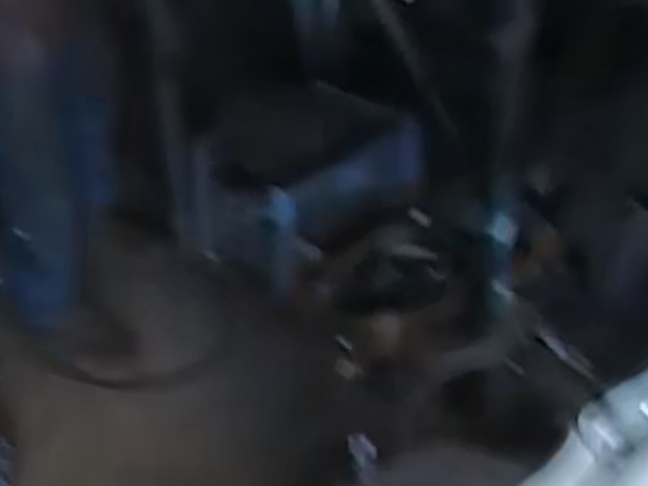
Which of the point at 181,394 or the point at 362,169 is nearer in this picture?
the point at 181,394

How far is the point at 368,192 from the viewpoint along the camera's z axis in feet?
6.566

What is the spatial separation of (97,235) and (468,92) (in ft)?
2.731

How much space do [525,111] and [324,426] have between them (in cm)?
67.4

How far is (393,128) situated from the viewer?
197.5 centimetres

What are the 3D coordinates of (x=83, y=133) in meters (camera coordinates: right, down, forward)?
(-0.491, -0.224, 1.867)

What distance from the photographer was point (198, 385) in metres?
1.728

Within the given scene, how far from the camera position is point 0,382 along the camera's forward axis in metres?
1.671

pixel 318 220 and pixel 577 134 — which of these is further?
pixel 318 220

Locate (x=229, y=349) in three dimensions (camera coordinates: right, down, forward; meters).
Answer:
(-0.186, 0.210, 1.797)

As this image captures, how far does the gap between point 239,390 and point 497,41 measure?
764mm

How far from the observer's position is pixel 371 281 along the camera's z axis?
1.735 m

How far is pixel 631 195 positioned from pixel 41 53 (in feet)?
3.760

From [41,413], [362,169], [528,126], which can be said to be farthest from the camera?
[362,169]

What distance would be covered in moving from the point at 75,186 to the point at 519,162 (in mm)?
900

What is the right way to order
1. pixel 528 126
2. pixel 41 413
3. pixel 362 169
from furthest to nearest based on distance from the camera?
pixel 362 169 > pixel 528 126 > pixel 41 413

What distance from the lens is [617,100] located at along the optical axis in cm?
169.8

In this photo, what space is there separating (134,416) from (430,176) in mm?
774

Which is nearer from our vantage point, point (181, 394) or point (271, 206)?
point (181, 394)

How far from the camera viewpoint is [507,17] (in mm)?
1547

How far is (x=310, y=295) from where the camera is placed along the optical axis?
1.842m

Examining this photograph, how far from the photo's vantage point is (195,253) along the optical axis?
200.6cm

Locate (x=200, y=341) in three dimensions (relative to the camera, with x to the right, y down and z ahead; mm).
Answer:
(-250, 199, 1837)
